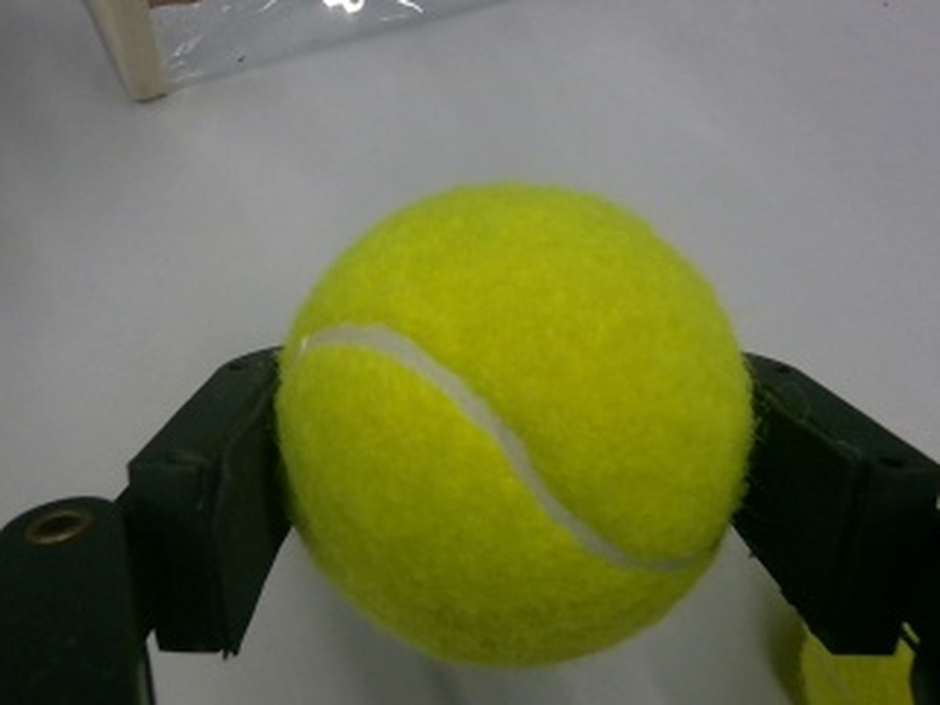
The tennis ball at (515, 412) — how wide is it in reality? (in cm)
Answer:
Around 5.6 cm across.
distance camera the tennis ball at (515, 412)
(in cm)
Answer:
I'd say 6.5 cm.
